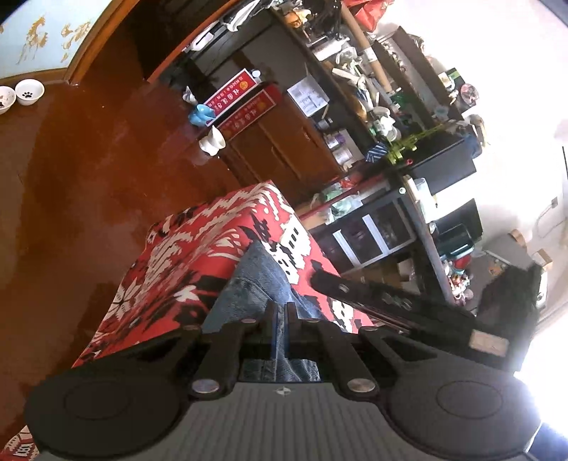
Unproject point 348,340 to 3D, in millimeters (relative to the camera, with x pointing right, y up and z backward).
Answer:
(23, -34, -90)

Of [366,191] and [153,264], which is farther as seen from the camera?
[366,191]

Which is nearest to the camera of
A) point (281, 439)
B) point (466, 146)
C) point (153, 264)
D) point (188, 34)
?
point (281, 439)

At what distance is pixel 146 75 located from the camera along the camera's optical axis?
1.050 meters

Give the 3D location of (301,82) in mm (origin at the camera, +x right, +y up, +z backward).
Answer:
(86, 817, -1130)

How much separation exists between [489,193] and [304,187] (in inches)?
54.42

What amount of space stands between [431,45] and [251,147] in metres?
1.282

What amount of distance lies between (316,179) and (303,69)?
0.610 meters

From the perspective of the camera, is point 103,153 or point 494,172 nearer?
point 103,153

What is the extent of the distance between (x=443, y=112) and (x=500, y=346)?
1598 millimetres

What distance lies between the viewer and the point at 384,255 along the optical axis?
1686 millimetres

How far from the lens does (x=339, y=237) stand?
167.2 cm

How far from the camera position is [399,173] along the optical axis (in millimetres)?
1127

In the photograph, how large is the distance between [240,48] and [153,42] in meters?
0.571

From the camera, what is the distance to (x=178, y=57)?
3.737 feet

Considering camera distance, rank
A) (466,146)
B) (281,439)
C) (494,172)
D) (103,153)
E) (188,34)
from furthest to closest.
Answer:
(494,172)
(466,146)
(188,34)
(103,153)
(281,439)

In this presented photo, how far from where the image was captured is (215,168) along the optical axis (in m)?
1.286

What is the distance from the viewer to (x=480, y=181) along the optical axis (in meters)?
1.437

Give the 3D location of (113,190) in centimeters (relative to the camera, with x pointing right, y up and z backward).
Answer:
(-56.8, 19.0, -73.4)

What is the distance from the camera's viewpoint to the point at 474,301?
1.389 meters

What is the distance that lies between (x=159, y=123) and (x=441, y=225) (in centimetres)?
189.6

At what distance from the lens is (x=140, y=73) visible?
1040 millimetres
